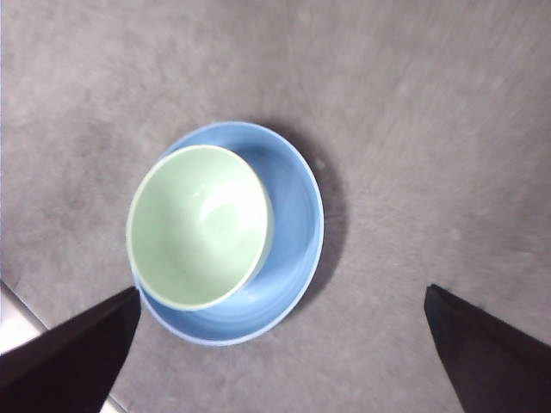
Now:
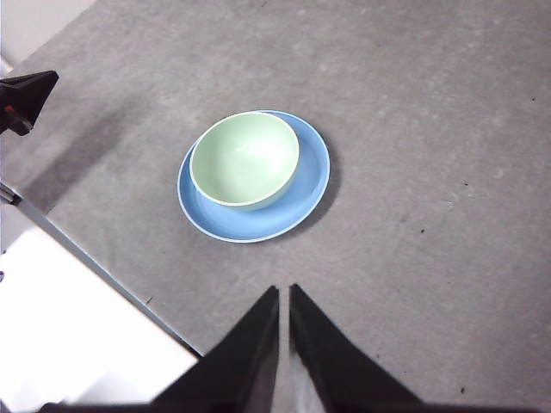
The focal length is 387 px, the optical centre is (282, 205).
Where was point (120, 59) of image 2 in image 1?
[49, 58]
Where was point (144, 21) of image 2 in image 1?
out of view
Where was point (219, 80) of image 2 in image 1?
[165, 69]
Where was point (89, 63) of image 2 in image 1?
[19, 71]
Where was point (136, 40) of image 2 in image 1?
[62, 23]
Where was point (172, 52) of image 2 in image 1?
[104, 32]
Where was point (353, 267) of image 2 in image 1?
[376, 368]
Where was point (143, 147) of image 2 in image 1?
[93, 189]
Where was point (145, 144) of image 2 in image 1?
[95, 185]
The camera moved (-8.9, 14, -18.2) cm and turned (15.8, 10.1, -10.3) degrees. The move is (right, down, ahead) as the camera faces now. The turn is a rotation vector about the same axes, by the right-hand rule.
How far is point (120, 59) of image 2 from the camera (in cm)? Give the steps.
Match in image 1: (49, 58)
Lens distortion: small
Corrected for the turn = (49, 58) rotated by (-15.8, -10.1, 10.3) degrees = (-7, 115)
Shift in x = -7 − 120 = -127 px
Pixels from centre = -7 − 282 = -289 px
Depth = (focal length × move right − pixels from centre × move ahead) / shift = (387 × (-8.9) − (-289) × (-18.2)) / (-127) = (-3444.3 − 5259.8) / (-127) = -8704.1 / (-127) = 68.5 cm
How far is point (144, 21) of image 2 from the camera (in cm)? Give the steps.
Match in image 1: out of view, so can't triangulate
Depth ≈ 72.6 cm
